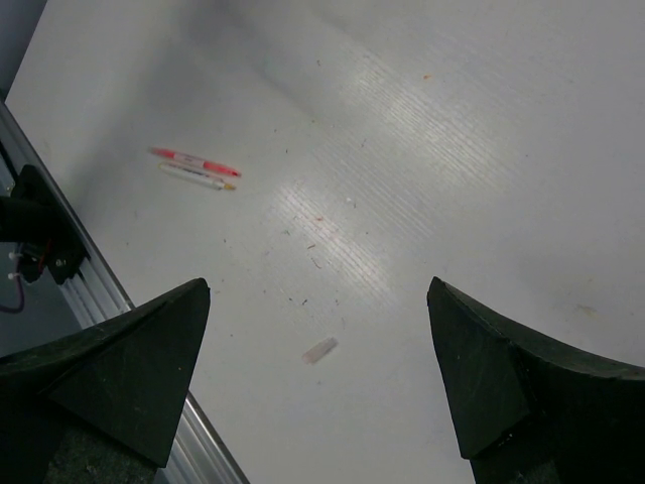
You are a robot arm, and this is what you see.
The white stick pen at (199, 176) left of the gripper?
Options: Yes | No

Yes

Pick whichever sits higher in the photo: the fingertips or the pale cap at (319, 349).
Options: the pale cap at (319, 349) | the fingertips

the fingertips

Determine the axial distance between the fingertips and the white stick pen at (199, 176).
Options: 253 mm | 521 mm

253 mm

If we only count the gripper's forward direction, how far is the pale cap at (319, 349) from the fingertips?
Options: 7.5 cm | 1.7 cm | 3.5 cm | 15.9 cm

7.5 cm

